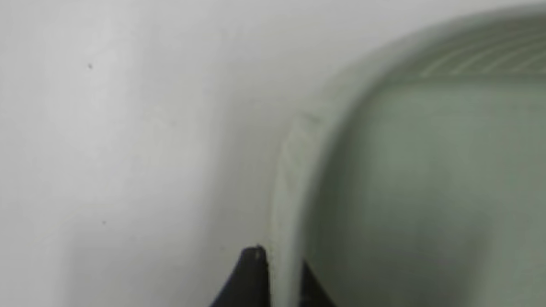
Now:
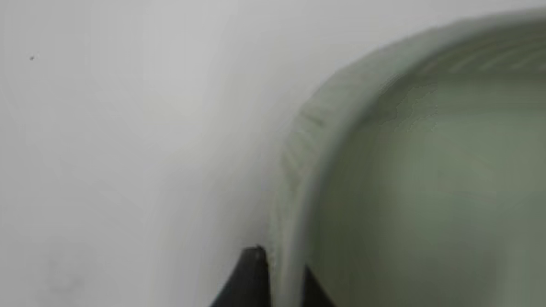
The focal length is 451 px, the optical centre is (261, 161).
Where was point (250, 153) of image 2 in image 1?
out of view
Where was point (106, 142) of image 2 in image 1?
out of view
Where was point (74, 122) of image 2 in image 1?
out of view
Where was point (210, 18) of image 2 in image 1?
out of view
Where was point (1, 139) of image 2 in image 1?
out of view
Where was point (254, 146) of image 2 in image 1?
out of view
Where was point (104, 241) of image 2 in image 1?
out of view
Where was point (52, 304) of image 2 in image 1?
out of view
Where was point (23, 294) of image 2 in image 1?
out of view
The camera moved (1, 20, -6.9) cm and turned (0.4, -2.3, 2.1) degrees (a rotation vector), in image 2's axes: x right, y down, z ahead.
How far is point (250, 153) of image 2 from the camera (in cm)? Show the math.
Same point in image 1: out of view, so can't triangulate
Depth by eye: about 27.2 cm
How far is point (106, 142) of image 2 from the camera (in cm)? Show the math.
Same point in image 1: out of view, so can't triangulate
Depth by eye: about 26.1 cm
